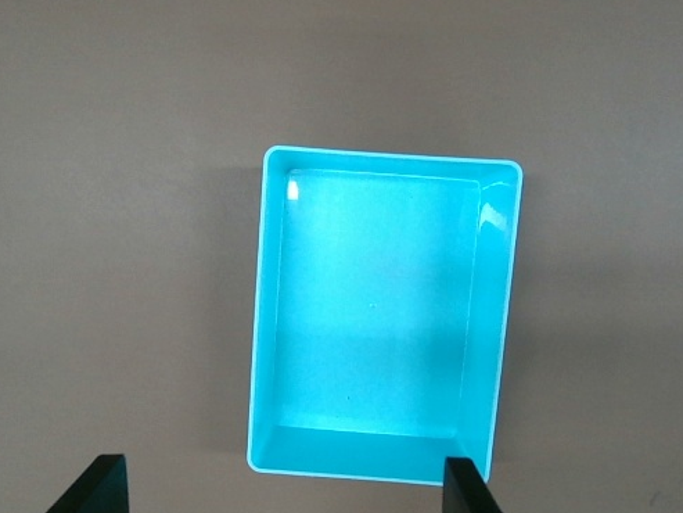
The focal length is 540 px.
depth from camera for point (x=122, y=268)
61.0 cm
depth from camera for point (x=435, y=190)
61.1 cm
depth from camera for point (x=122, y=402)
62.0 cm
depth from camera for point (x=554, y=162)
61.1 cm
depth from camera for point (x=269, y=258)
55.9 cm
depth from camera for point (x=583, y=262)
61.8 cm
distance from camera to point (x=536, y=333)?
62.3 cm
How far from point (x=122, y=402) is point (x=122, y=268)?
16.1 cm
